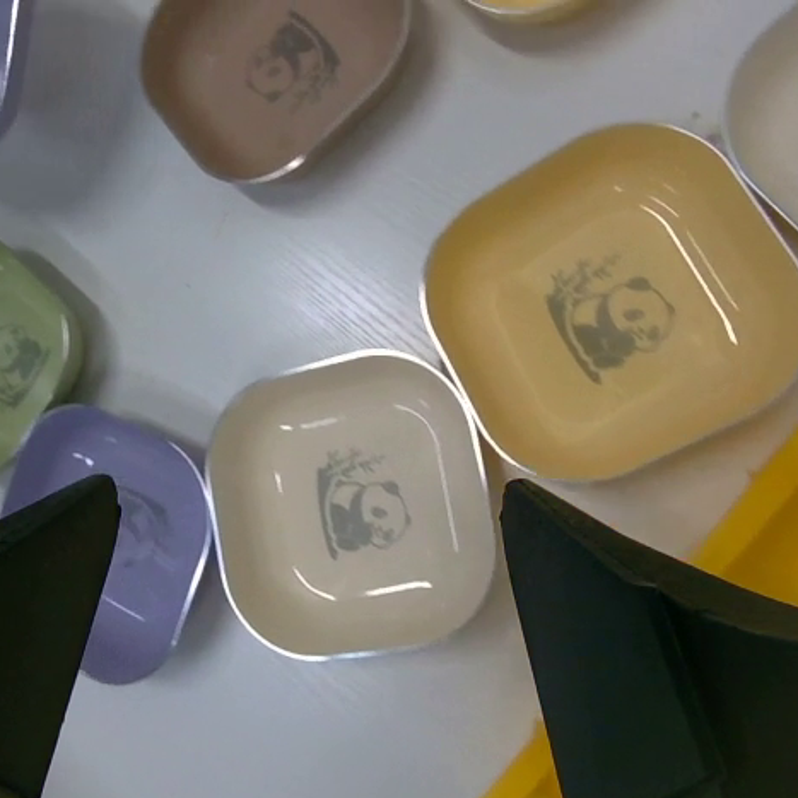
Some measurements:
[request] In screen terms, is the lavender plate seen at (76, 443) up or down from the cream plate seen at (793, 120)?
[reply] Down.
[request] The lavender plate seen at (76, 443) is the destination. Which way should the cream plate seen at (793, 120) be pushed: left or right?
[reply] Left.
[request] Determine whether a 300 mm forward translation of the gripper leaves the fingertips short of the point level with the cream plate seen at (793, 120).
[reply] No.
